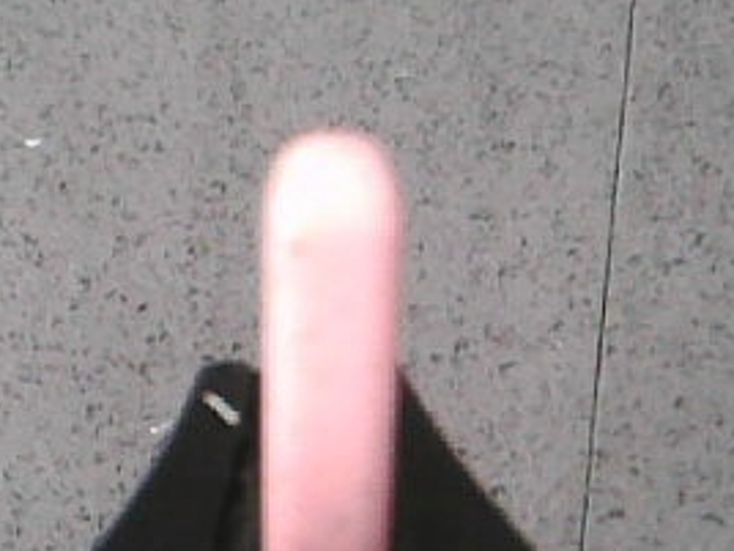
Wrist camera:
What distance separates the spot at [469, 346] from the camera? I need it in mm. Use a full sentence.
=> The spot at [469, 346] is at a depth of 324 mm.
Depth reading at the spot at [688, 448]? I need it in mm. Use a full sentence.
=> The range from the camera to the spot at [688, 448] is 308 mm.
Tell me the distance from the viewpoint to the spot at [565, 108]. I need it in mm. Use a full sentence.
=> In camera coordinates, the spot at [565, 108] has a depth of 364 mm.
The spot at [179, 349] is how far from the camera? I need it in mm. Use a full sentence.
=> In this image, the depth of the spot at [179, 349] is roughly 326 mm.
Please report the distance between the lens and the spot at [529, 89]. I need it in mm. Use a full sentence.
=> The z-distance from the camera to the spot at [529, 89] is 368 mm.
depth from camera for the spot at [603, 385]
I need it in mm. Use a full sentence.
=> From the viewpoint of this photo, the spot at [603, 385] is 317 mm away.
